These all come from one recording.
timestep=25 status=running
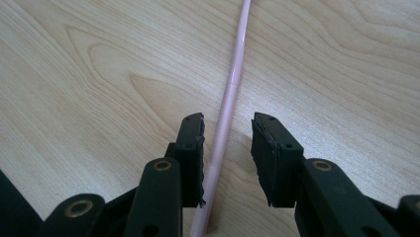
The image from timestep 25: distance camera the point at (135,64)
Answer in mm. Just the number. 149
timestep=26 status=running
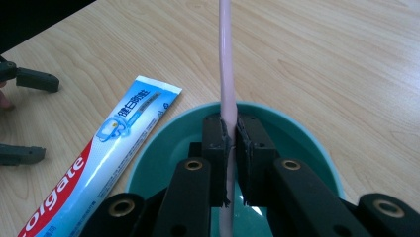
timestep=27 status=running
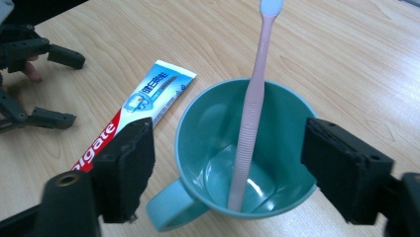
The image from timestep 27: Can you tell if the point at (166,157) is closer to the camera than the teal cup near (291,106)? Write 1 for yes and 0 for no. 0
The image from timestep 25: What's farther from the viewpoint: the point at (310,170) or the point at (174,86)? point at (174,86)
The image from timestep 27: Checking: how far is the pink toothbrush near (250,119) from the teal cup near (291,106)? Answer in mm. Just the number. 28
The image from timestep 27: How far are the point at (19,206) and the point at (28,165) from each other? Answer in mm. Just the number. 44
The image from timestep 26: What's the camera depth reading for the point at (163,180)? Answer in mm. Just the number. 101
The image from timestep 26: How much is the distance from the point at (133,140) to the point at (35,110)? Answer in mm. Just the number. 161
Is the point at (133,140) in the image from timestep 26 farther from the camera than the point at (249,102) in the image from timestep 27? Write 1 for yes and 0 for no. 1
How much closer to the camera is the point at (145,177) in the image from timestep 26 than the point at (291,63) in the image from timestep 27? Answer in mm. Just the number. 172
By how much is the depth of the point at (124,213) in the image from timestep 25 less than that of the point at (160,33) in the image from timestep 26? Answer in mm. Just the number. 233
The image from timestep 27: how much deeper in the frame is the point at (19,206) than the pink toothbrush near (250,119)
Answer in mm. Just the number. 68
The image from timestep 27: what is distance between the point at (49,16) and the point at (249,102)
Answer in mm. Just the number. 469
